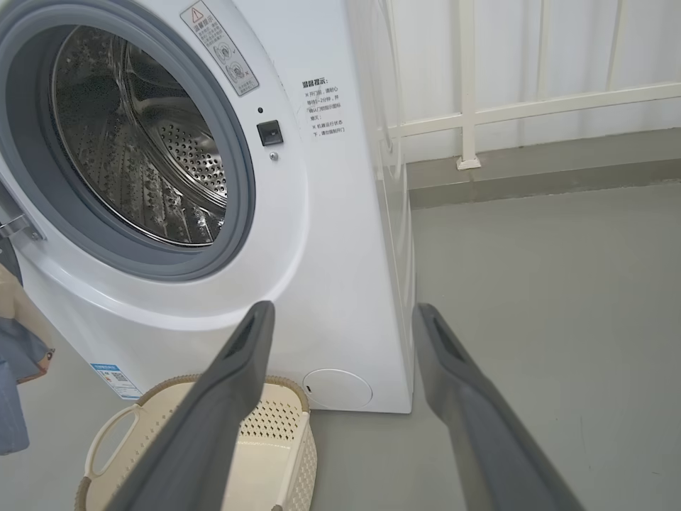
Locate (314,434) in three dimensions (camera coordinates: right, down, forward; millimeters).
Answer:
(-41, 285, 548)

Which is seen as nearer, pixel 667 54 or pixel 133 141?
pixel 133 141

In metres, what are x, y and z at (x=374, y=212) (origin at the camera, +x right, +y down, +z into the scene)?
(0.033, -0.042, 0.341)

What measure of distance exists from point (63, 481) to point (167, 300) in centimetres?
41.0

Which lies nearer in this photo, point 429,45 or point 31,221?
point 31,221

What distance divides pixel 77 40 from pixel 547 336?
0.824 m

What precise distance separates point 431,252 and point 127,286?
678mm

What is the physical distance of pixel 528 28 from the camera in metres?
0.891

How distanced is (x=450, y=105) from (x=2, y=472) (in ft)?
4.432

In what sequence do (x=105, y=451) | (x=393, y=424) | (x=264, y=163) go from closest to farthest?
1. (x=264, y=163)
2. (x=393, y=424)
3. (x=105, y=451)

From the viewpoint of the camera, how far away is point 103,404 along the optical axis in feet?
2.279

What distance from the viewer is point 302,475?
0.405 metres

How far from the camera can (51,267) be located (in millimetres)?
491

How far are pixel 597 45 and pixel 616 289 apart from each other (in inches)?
26.78

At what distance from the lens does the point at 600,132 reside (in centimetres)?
105.5

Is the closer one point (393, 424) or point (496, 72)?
point (393, 424)

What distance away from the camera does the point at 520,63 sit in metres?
0.941

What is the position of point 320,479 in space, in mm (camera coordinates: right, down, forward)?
(-28, 320, 489)

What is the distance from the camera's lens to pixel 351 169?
31.9 centimetres

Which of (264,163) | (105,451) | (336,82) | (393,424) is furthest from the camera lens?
(105,451)

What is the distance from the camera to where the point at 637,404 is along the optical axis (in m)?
0.478

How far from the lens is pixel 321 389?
1.700 ft

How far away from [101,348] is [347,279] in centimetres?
46.7
